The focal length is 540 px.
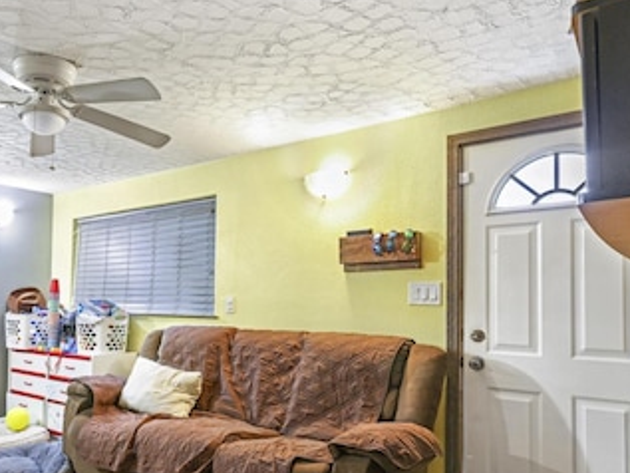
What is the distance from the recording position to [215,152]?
3.93 meters

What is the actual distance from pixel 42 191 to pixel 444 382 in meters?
4.14

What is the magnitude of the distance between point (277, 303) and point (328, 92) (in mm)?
1395

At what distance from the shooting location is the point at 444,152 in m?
3.23

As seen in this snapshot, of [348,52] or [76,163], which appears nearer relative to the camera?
[348,52]

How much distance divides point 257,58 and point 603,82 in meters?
2.10

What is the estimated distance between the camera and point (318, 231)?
356cm

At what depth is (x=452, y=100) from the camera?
3154mm

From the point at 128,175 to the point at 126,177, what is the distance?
76 millimetres

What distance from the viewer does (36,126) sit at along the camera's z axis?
95.0 inches

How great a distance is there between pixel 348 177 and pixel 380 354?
1142 mm

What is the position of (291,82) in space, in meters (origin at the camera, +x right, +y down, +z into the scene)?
(-0.15, -0.75, 2.84)

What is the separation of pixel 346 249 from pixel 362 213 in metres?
0.24

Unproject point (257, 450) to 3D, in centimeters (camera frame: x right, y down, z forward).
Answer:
(-26, 96, 231)

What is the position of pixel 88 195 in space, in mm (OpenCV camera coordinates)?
(-2153, -391, 4884)

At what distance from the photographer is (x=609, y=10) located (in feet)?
2.18

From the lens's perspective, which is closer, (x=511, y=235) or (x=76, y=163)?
(x=511, y=235)

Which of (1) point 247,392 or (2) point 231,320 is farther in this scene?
(2) point 231,320

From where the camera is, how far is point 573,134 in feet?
9.60

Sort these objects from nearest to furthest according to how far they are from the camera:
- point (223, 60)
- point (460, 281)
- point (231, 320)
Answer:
point (223, 60) < point (460, 281) < point (231, 320)

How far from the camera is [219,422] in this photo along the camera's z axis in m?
2.81

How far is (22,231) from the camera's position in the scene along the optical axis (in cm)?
482

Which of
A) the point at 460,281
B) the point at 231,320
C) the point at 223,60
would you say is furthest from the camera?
the point at 231,320
